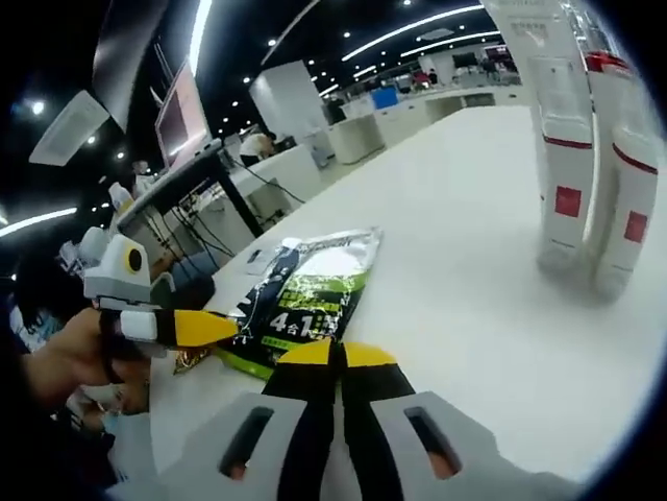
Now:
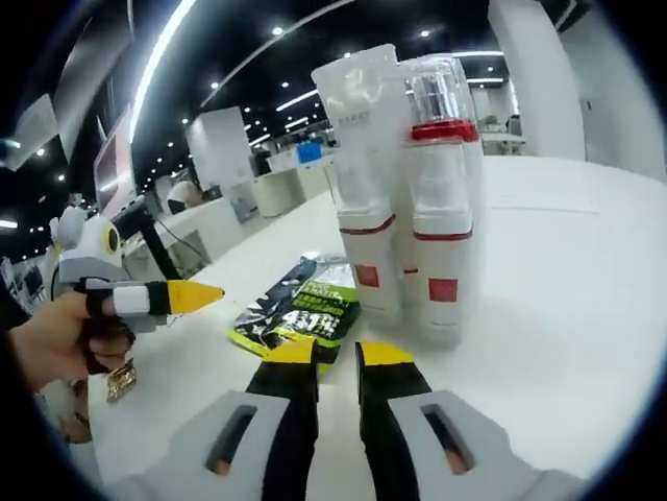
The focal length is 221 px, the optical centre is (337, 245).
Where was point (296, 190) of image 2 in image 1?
[374, 136]
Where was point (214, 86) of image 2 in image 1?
[271, 43]
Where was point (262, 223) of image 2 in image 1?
[340, 171]
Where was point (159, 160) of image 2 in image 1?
[226, 119]
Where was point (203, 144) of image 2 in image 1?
[270, 99]
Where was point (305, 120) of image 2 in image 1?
[373, 69]
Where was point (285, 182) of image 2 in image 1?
[361, 128]
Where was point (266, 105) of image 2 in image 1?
[330, 57]
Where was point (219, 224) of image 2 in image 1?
[297, 172]
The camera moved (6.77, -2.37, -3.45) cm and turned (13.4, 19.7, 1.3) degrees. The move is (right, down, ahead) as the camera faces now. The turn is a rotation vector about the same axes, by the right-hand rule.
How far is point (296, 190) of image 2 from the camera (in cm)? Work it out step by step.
Same point in image 1: (374, 136)
Lens distortion: too large to triangulate
Depth: about 351.1 cm
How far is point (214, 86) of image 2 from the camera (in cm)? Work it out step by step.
Same point in image 1: (271, 43)
Lens distortion: too large to triangulate
Depth: about 264.8 cm
